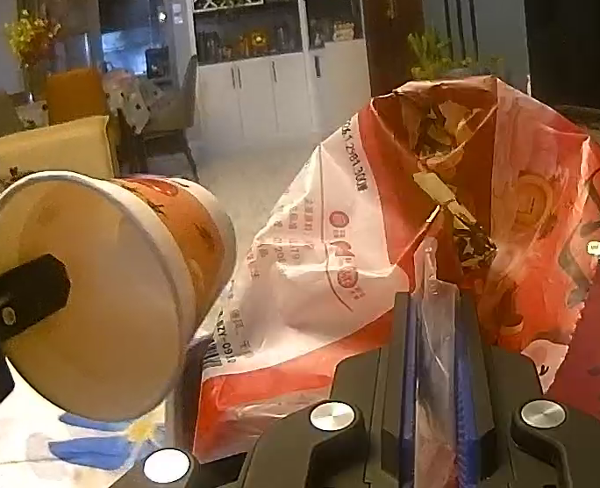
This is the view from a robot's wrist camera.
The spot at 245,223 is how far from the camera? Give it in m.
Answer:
approx. 2.648m
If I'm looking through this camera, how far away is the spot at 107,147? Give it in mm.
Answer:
approx. 2049mm
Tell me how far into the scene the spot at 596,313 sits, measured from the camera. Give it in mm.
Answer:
approx. 119mm
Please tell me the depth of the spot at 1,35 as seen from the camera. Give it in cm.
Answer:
approx. 418.0cm
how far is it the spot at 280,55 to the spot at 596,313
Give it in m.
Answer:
approx. 4.809m
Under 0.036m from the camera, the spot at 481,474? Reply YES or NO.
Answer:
NO
